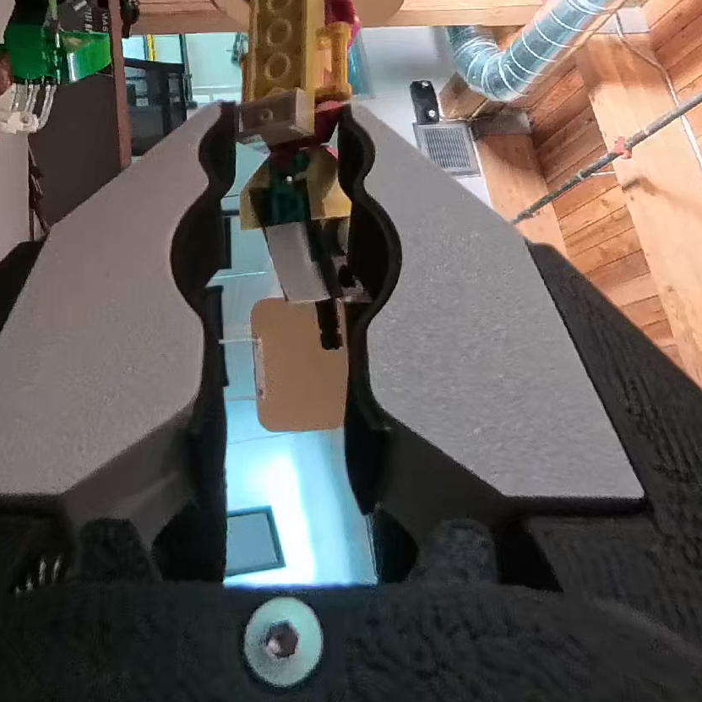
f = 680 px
Operator: Work out how far the surface at column 661, row 449 is from the camera's viewpoint. [millimeters]
Robot: It's 76 millimetres away.
Operator: Tell me the distance from the camera to the surface at column 314, row 62. [millimeters]
Robot: Around 127 millimetres.
Operator: Would you say the surface at column 580, row 450 sits under 40 millimetres away from the camera?
Robot: No.
